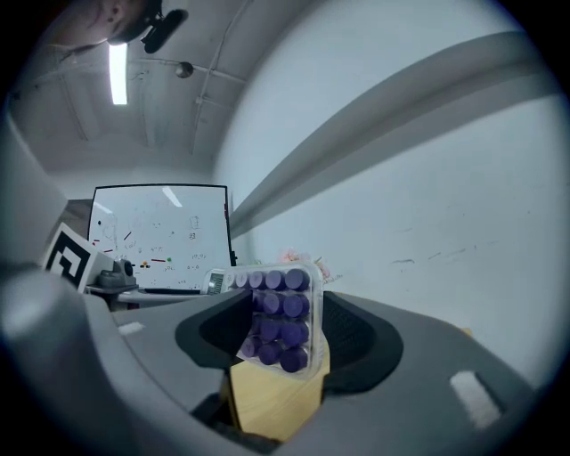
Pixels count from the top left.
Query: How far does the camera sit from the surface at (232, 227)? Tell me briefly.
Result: The surface at (232, 227) has a depth from the camera of 154.1 centimeters.
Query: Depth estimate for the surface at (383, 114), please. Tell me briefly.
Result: From where the picture was taken, the surface at (383, 114) is about 32.2 centimeters away.
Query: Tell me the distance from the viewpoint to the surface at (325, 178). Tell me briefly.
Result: From the viewpoint of this photo, the surface at (325, 178) is 56.2 centimeters away.
